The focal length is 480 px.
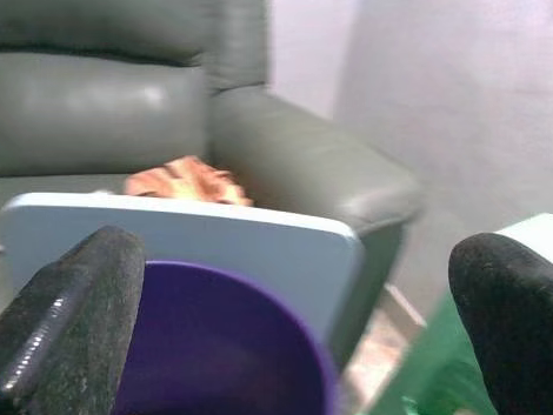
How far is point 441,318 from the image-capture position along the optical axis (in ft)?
2.335

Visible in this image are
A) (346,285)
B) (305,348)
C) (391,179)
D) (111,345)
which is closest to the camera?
(111,345)

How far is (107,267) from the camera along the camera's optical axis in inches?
3.01

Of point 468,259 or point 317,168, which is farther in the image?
point 317,168

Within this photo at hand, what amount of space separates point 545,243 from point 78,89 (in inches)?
34.18

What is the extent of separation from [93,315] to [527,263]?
0.230 ft

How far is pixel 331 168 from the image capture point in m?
0.853

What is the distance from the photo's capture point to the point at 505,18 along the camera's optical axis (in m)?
1.008

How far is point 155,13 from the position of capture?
3.184ft

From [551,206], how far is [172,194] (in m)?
0.715

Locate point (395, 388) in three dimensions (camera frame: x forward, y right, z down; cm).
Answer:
(76.6, 19.2, 29.3)

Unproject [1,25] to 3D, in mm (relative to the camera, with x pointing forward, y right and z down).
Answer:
(894, -524, -348)

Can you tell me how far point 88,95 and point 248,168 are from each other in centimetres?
35.7

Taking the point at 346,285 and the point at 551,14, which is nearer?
the point at 346,285

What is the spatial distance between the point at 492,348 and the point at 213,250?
426 mm

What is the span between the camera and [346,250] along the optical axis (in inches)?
20.61

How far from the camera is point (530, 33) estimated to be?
3.157 ft

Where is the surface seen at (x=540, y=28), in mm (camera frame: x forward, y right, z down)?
(944, 505, -342)

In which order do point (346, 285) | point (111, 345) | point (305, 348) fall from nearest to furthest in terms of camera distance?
point (111, 345)
point (305, 348)
point (346, 285)

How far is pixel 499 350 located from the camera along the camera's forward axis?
83 millimetres

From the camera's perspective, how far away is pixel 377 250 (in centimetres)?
82.1

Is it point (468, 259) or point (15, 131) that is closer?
point (468, 259)

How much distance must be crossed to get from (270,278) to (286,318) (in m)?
0.071
